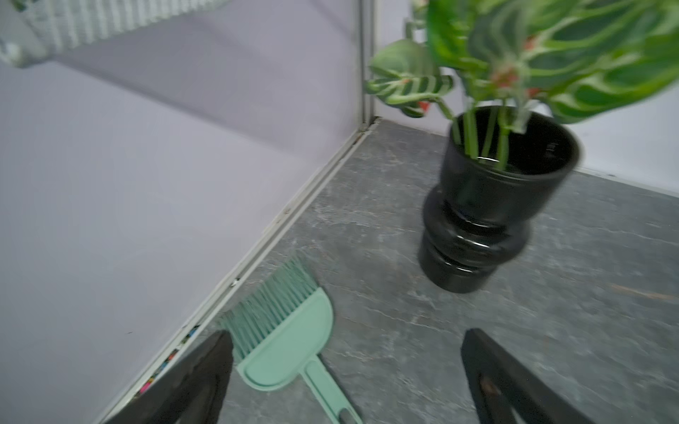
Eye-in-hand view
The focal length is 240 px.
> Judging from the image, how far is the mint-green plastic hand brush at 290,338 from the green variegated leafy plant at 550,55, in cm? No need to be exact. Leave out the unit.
30
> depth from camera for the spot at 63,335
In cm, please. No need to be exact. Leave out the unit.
22
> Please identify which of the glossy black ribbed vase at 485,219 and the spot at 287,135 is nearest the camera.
glossy black ribbed vase at 485,219
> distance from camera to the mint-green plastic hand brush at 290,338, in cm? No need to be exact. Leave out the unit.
27
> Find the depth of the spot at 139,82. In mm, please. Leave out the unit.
214
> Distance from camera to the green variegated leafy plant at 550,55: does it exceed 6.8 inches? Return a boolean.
False
